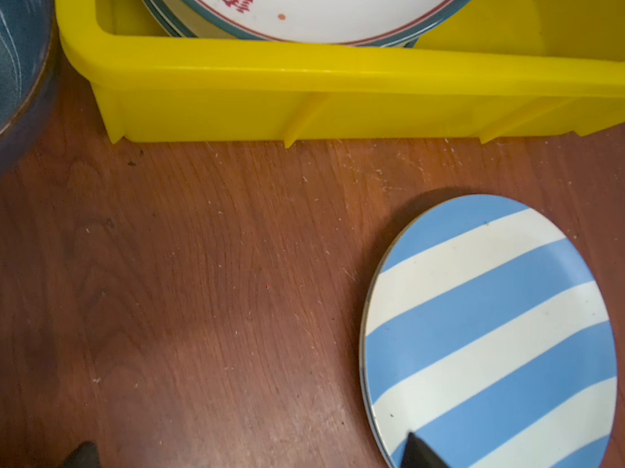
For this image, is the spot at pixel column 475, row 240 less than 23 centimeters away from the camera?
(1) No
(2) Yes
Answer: (1) No
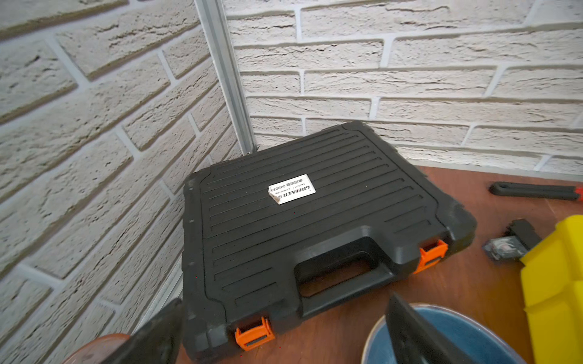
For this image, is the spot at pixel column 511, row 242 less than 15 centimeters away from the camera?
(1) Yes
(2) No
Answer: (2) No
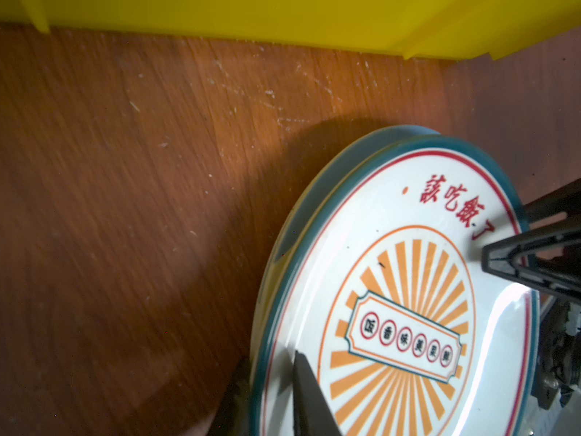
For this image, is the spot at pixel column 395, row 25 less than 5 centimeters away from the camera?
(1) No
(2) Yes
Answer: (1) No
